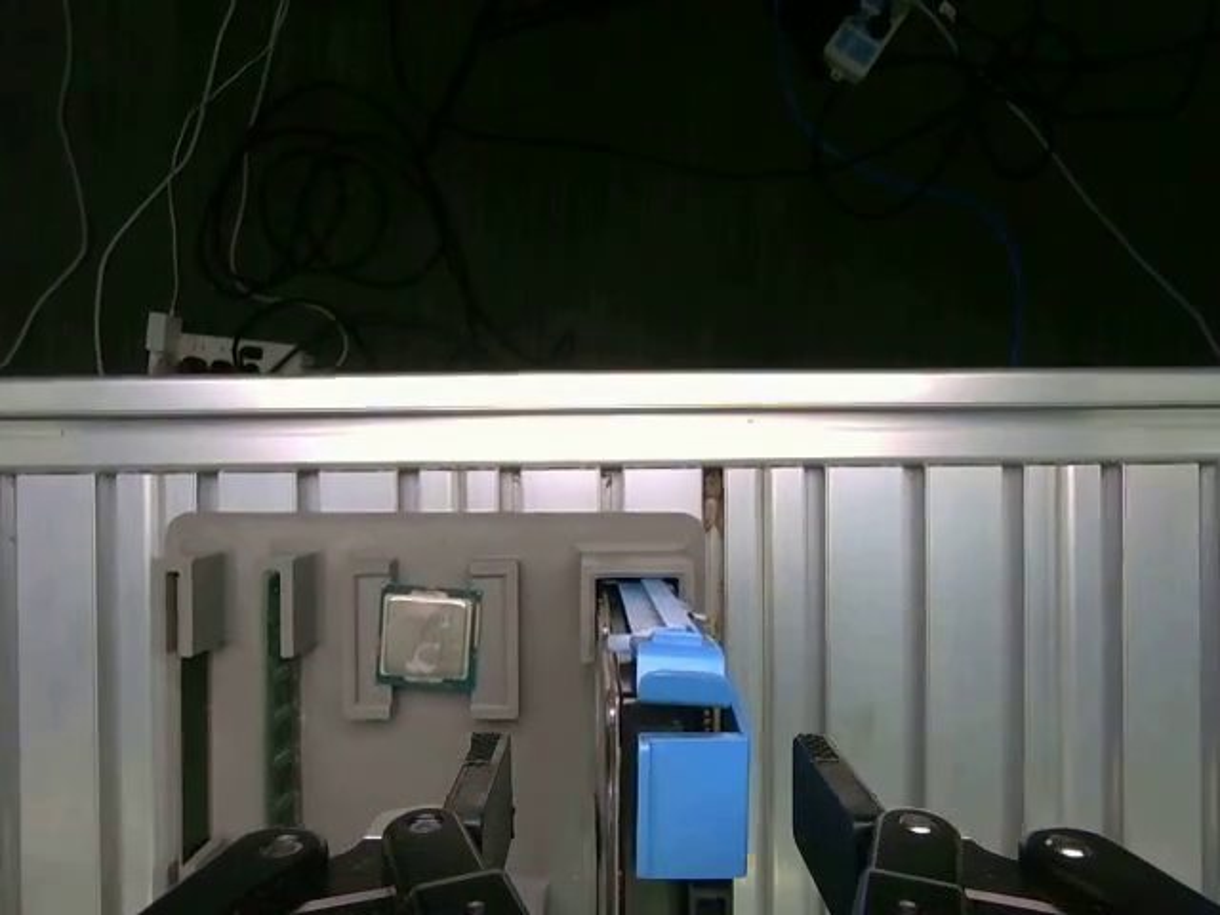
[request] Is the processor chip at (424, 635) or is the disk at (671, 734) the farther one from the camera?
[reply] The processor chip is the more distant one.
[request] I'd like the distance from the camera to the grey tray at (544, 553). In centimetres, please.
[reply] 28.9 cm or so.
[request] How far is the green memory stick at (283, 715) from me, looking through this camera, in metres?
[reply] I'd say 0.270 m.
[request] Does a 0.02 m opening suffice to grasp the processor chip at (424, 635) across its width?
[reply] no
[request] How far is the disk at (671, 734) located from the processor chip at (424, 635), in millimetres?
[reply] approx 157 mm
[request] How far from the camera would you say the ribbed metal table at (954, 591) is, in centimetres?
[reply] Estimated at 29.8 cm.
